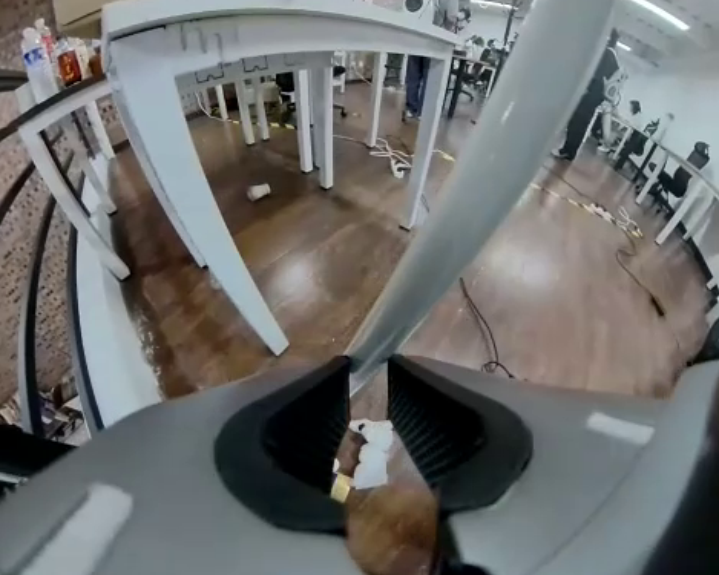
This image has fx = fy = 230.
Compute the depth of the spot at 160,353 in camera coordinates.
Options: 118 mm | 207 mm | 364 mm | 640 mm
640 mm

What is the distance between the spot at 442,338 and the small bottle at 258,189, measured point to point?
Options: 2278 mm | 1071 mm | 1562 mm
1071 mm

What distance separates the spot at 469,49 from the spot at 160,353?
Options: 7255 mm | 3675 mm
3675 mm

